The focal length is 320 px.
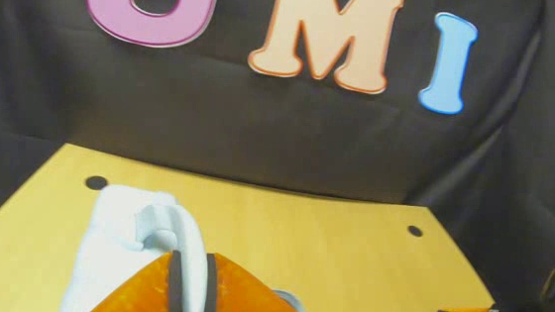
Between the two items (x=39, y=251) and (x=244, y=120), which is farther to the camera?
(x=244, y=120)

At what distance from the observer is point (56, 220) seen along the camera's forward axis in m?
0.468

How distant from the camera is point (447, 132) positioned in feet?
2.610

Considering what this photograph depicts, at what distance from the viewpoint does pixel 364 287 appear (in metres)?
0.582

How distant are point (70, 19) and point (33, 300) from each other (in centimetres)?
61.2

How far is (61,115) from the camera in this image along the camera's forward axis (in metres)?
0.616

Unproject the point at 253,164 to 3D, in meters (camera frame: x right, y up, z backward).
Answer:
(-0.057, -0.025, -0.759)

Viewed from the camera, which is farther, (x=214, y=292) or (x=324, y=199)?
(x=324, y=199)

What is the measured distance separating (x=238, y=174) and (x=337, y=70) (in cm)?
36.3

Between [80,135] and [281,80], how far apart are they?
0.499 metres

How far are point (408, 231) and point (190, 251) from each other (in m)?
0.821

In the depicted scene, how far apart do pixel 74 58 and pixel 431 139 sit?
91.1cm

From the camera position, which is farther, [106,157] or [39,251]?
[106,157]

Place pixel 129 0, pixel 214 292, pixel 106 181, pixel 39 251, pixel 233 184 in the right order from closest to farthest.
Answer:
pixel 214 292 < pixel 39 251 < pixel 129 0 < pixel 106 181 < pixel 233 184

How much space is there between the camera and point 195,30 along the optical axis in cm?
55.1

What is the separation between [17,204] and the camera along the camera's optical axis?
0.449m

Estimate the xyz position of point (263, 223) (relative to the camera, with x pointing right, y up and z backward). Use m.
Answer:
(-0.026, -0.167, -0.679)

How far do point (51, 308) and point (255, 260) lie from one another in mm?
369

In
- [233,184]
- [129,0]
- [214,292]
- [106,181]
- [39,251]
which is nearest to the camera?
[214,292]

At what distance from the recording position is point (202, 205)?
66.7 centimetres

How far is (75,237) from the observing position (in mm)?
459

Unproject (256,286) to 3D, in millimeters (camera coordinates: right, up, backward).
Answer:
(-5, -57, -112)

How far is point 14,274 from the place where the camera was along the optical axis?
329 millimetres
